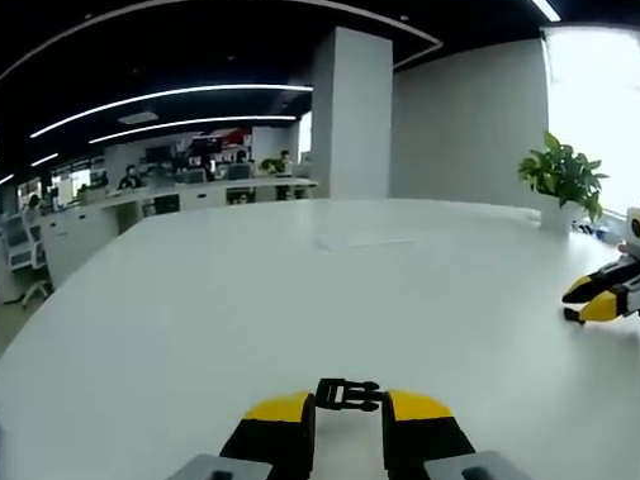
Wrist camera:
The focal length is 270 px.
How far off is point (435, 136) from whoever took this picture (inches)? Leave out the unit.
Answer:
118.5
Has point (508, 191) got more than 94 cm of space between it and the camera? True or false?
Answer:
True.
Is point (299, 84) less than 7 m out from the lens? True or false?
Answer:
True.
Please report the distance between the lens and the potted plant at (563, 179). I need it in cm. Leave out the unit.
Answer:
62.1
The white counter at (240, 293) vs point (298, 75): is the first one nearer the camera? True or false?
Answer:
True.
